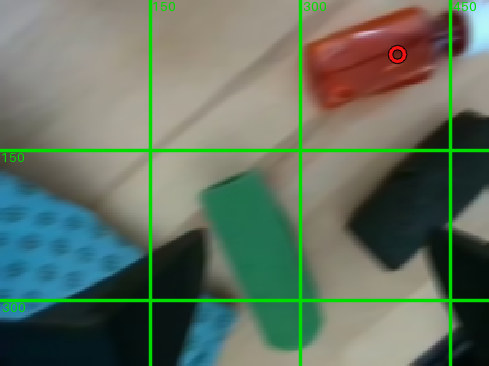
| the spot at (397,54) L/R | right |
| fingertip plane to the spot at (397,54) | 9.5 centimeters |
